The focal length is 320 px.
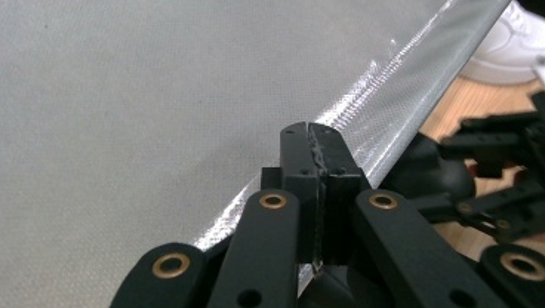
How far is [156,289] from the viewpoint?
5.5 cm

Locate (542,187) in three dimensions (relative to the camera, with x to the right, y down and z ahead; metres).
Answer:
(0.167, 0.021, 0.196)

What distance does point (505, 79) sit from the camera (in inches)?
16.63

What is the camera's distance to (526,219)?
0.199 metres

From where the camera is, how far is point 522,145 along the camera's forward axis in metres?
0.212

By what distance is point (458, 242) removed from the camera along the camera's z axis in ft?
1.042

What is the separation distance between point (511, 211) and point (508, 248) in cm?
17.9

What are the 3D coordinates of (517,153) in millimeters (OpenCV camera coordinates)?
(166, -1, 215)

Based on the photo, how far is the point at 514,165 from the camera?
0.731 ft

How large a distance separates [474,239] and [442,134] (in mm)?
124

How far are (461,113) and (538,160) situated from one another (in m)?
0.221

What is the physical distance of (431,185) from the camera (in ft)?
0.801

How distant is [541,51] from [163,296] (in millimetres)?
526

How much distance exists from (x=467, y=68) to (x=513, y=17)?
7.5 cm

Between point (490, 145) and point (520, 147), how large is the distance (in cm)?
1.7

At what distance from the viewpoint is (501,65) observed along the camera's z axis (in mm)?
406

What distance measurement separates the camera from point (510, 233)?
0.651 feet

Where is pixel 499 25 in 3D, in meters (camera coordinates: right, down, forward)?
(0.278, -0.157, 0.383)
